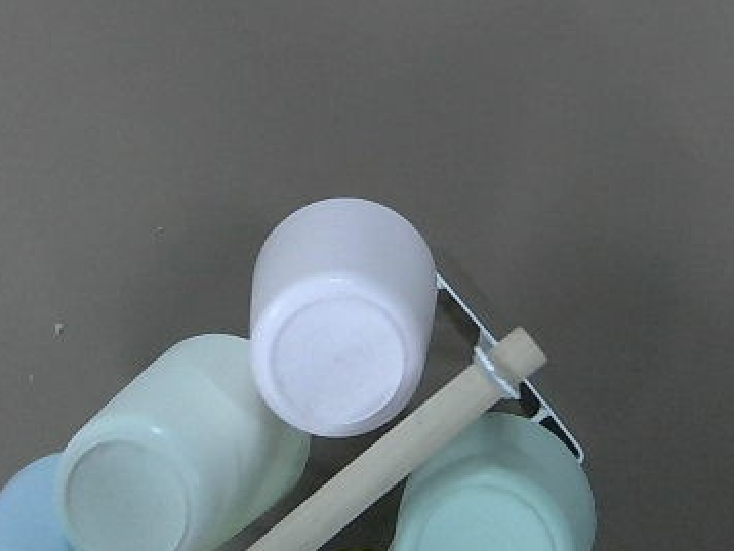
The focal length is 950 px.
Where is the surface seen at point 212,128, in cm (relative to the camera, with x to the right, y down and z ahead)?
(-7.9, -7.6, 48.6)

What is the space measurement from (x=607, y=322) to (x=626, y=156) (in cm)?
8.2

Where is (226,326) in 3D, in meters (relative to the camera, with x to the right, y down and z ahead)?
(-0.070, 0.025, 0.480)

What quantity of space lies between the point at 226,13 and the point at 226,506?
0.879ft

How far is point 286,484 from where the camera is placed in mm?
387

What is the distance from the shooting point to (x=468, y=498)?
0.311 meters

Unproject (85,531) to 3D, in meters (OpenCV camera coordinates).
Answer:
(-0.091, 0.083, 0.318)

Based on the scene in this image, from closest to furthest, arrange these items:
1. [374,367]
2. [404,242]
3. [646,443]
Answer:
[374,367]
[404,242]
[646,443]

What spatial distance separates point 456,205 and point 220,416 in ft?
0.612

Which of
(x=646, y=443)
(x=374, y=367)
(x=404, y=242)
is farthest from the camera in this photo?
(x=646, y=443)

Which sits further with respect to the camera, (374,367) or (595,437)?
(595,437)

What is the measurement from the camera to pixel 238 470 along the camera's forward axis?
1.096 ft

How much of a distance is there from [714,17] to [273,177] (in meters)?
0.234

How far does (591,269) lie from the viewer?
18.30 inches

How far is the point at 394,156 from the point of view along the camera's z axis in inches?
18.75

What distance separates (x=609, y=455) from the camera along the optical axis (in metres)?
0.460

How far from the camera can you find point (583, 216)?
46.6cm

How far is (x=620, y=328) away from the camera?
462 millimetres

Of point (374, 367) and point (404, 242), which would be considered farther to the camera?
point (404, 242)

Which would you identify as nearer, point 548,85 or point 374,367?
point 374,367

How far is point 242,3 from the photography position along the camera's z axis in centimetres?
48.8

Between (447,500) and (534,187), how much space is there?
0.667 feet

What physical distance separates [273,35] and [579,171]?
0.559ft
